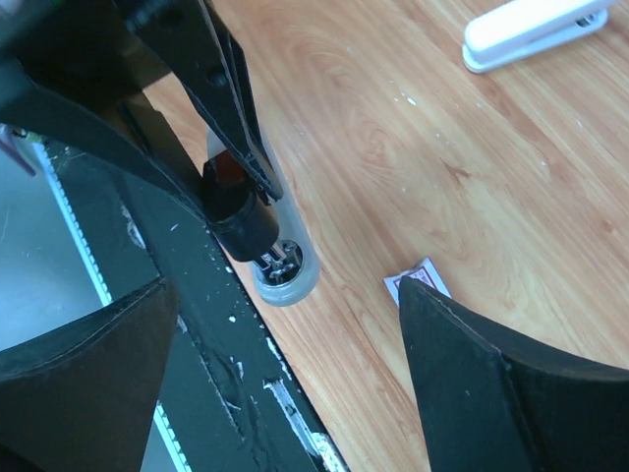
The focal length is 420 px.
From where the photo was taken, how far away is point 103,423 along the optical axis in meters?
0.087

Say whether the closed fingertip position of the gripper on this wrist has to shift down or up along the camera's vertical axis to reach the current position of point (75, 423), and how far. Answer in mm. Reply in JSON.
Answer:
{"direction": "down", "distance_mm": 18}

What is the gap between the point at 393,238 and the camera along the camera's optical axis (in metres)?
0.352

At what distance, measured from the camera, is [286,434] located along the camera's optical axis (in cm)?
34.1

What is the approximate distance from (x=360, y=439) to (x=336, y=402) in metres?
0.032

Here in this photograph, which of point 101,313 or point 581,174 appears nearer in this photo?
point 101,313

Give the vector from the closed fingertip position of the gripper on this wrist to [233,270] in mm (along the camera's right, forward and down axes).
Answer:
(-58, 231, 14)

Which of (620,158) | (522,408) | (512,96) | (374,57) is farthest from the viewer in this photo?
(374,57)

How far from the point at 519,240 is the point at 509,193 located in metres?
0.038

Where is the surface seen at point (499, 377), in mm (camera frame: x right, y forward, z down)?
(33, 77, 25)

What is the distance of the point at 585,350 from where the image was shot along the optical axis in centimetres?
31.0

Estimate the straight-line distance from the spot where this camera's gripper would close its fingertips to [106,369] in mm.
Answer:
68

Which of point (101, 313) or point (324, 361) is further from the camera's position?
point (324, 361)

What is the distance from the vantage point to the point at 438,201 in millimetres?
349

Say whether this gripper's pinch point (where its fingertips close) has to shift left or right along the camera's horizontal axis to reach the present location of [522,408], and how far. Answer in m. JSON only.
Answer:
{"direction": "right", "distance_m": 0.049}

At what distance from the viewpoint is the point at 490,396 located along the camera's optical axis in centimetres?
8.0

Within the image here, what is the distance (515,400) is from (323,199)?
306 millimetres

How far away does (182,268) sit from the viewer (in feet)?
1.265

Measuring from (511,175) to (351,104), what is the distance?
146 mm

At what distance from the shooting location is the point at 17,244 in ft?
1.421

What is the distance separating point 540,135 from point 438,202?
0.093 metres

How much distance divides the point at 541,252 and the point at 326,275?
0.540 feet

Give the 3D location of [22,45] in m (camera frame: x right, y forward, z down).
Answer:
(-0.084, 0.115, -0.055)

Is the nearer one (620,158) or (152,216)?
(620,158)

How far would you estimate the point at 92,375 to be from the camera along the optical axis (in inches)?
3.26

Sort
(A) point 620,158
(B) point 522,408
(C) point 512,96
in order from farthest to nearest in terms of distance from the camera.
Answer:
(C) point 512,96
(A) point 620,158
(B) point 522,408

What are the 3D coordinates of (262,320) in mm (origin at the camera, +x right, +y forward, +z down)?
(-45, 366, 73)
